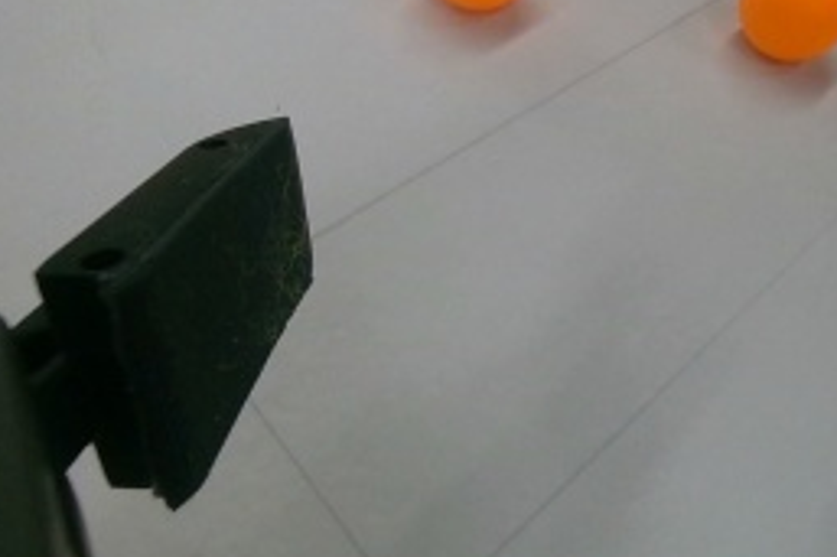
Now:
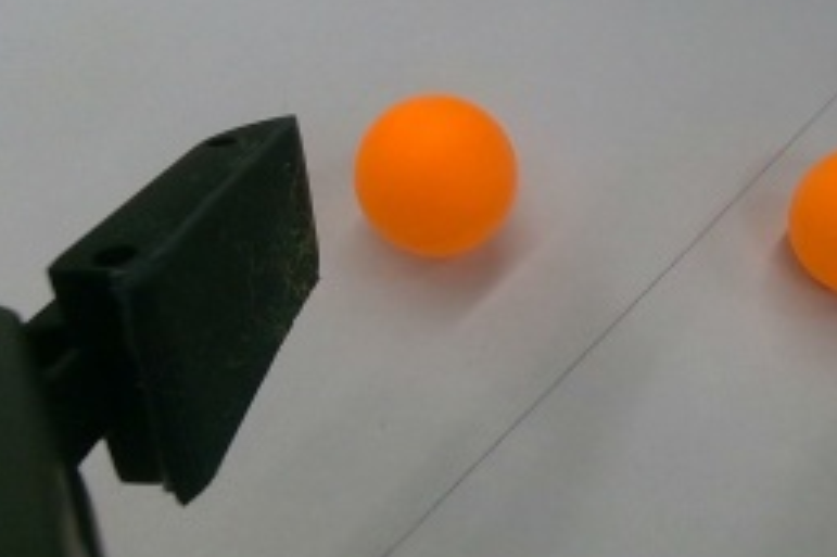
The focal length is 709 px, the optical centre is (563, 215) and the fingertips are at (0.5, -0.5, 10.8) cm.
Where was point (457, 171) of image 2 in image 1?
out of view
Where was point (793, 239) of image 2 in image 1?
[744, 23]
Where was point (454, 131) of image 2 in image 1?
out of view
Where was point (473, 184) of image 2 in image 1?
out of view
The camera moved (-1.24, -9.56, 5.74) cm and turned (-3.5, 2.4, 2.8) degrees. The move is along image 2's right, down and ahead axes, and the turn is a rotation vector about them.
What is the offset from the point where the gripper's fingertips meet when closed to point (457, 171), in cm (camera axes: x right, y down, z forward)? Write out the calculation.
In image 1: out of view, so can't triangulate
Estimated depth: about 16.3 cm
Right of the camera = (x - centre x) * depth / focal length = (457 - 563) * 16.3 / 709 = -2.4 cm
Down from the camera = (y - centre y) * depth / focal length = (171 - 215) * 16.3 / 709 = -1.0 cm
From the fingertips = (right, down, depth) - fingertips = (-2.4, -1.0, 16.3) - (0.5, -0.5, 10.8) = (-2.9, -0.5, 5.5) cm
Is that point where the fingertips would close? no
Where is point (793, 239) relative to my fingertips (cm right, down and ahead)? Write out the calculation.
In image 1: (744, 23)
Lens distortion: small
Corrected for the turn = (744, 23) rotated by (3.5, -2.4, -2.8) degrees = (705, -30)
Disparity in y = -30 - 239 = -269 px
Pixels from centre = -30 - 215 = -245 px
Depth = (focal length * move down - pixels from centre * move ahead) / disparity = (709 * (-9.56) - (-245) * 5.74) / (-269) = (-6778.04 - (-1406.3)) / (-269) = -5371.74 / (-269) = 20.0 cm
Right of the camera = (x - centre x) * depth / focal length = (793 - 563) * 20.0 / 709 = 6.5 cm
Down from the camera = (y - centre y) * depth / focal length = (239 - 215) * 20.0 / 709 = 0.7 cm
From the fingertips = (right, down, depth) - fingertips = (6.5, 0.7, 20.0) - (0.5, -0.5, 10.8) = (6.0, 1.2, 9.2) cm
Is that point where the fingertips would close? no
